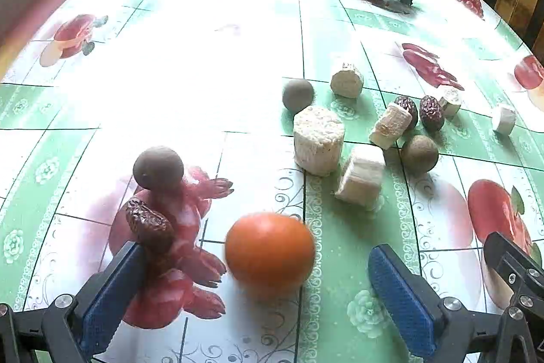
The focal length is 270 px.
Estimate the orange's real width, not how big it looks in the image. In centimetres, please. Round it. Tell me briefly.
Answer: It's about 3 cm across.
